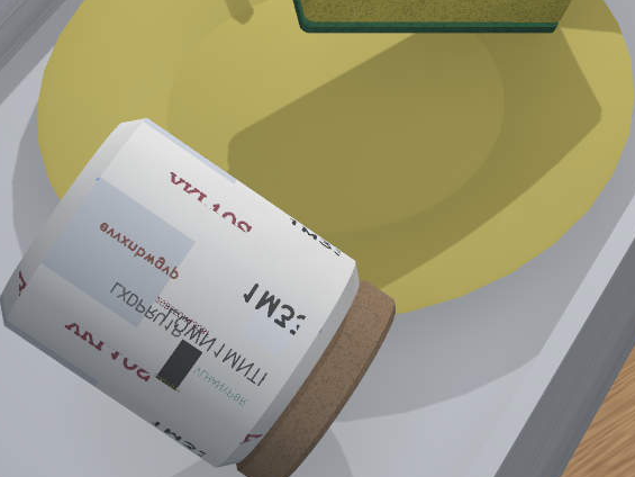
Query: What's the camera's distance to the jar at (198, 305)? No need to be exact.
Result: Around 548 millimetres
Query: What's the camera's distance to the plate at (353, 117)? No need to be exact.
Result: Around 713 millimetres
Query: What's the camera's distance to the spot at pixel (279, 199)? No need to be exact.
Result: Around 688 millimetres
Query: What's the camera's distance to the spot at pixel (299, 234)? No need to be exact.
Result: Around 574 millimetres
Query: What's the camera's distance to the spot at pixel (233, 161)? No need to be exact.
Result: Around 703 millimetres
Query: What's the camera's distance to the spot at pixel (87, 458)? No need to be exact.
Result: Around 623 millimetres
